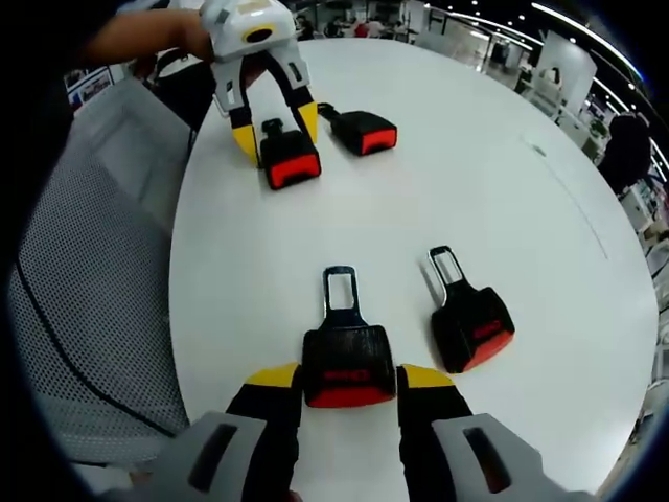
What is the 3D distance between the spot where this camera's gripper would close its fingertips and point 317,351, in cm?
2.4

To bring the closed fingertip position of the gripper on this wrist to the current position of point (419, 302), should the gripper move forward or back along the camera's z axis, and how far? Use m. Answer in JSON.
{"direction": "forward", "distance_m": 0.029}

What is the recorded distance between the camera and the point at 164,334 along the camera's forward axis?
141 mm

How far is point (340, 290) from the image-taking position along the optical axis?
0.159 metres

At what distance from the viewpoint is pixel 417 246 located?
176mm

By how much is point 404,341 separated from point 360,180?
0.153m

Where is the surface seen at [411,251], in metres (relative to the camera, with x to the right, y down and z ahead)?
(0.056, -0.007, 0.173)

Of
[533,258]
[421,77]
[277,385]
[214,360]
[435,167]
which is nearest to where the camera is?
[277,385]

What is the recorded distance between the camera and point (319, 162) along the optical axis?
19.4 centimetres

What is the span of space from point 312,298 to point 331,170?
133 mm

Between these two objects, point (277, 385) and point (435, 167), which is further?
point (435, 167)

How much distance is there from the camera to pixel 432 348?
0.139 m

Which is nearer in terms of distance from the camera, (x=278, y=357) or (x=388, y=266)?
(x=278, y=357)

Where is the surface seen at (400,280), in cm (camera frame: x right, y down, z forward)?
(4.4, 1.6, 16.2)

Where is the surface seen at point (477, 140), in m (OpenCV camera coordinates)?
(0.211, -0.186, 0.263)

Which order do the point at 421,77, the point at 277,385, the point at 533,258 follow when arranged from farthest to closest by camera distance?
the point at 421,77
the point at 533,258
the point at 277,385

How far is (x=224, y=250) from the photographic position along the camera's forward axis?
0.573 ft

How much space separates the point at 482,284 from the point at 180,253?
0.904ft

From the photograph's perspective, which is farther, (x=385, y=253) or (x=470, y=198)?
(x=470, y=198)

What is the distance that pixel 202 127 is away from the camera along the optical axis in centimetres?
29.4

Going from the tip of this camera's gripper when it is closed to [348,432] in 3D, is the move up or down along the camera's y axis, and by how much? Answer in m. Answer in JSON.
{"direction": "down", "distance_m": 0.051}

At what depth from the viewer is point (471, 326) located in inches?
4.58

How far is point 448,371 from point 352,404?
7.3 cm

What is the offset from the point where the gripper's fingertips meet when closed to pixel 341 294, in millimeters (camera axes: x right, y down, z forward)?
(-5, -37, 32)

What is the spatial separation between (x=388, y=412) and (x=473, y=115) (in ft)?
1.602

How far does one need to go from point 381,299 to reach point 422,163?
167 millimetres

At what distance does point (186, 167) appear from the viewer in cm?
23.6
